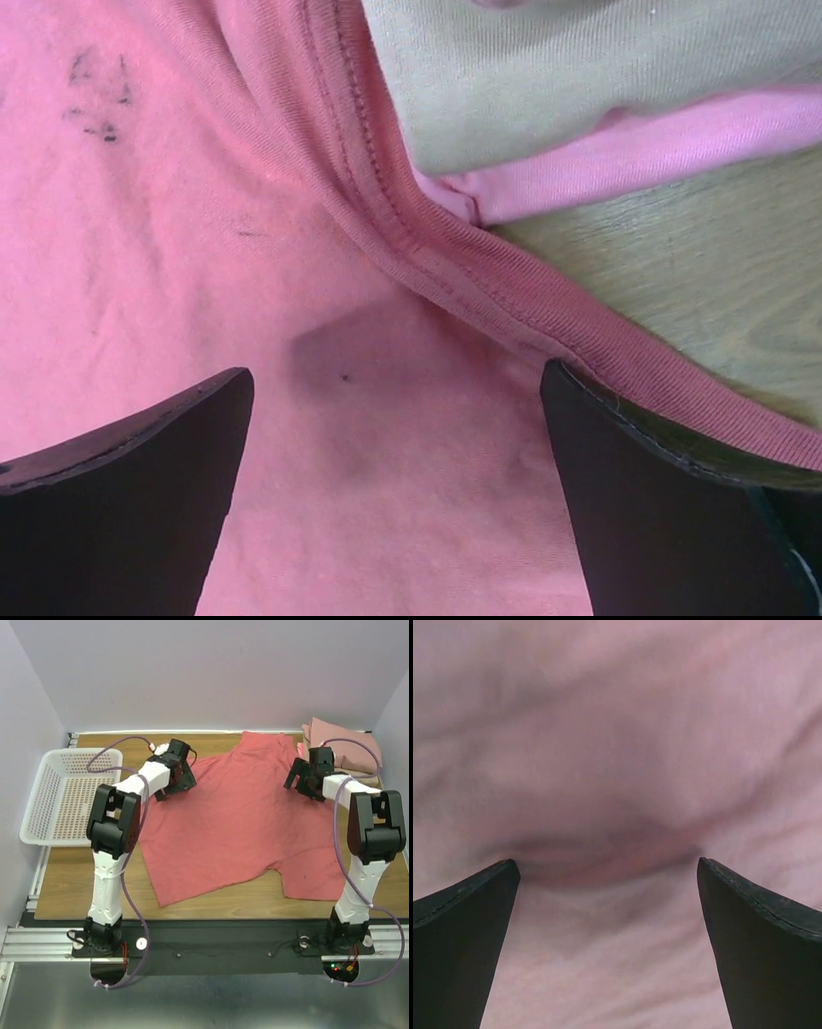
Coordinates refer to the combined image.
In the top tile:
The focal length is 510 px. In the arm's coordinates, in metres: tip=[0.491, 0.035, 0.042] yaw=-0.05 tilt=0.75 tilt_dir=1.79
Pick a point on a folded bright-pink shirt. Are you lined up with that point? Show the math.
Folded bright-pink shirt: at (668, 147)
Spot straight below the gripper: (405, 367)
Error right in the picture: about 0.068 m
Error up in the picture: about 0.060 m
Picture right, in the arm's axes = (cos(yaw), sin(yaw)) = (cos(-0.05), sin(-0.05)) = (0.999, -0.050)
Picture up, in the arm's axes = (-sin(yaw), cos(yaw)) = (0.050, 0.999)
Move = error right * picture right + error up * picture up = 0.068 * (0.999, -0.050) + 0.060 * (0.050, 0.999) = (0.071, 0.057) m
New position = tip + move = (0.491, 0.035) + (0.071, 0.057) = (0.562, 0.092) m
Distance to move = sqrt(0.071^2 + 0.057^2) = 0.091 m
Lined up (within 0.02 m)? 0.091 >= 0.02, so no
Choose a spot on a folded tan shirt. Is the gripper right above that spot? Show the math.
Folded tan shirt: at (552, 77)
Spot straight below the gripper: (405, 367)
Error right in the picture: about 0.041 m
Error up in the picture: about 0.071 m
Picture right, in the arm's axes = (cos(yaw), sin(yaw)) = (cos(-0.05), sin(-0.05)) = (0.999, -0.050)
Picture up, in the arm's axes = (-sin(yaw), cos(yaw)) = (0.050, 0.999)
Move = error right * picture right + error up * picture up = 0.041 * (0.999, -0.050) + 0.071 * (0.050, 0.999) = (0.045, 0.069) m
New position = tip + move = (0.491, 0.035) + (0.045, 0.069) = (0.536, 0.104) m
Distance to move = sqrt(0.045^2 + 0.069^2) = 0.082 m
Lined up (within 0.02 m)? 0.082 >= 0.02, so no
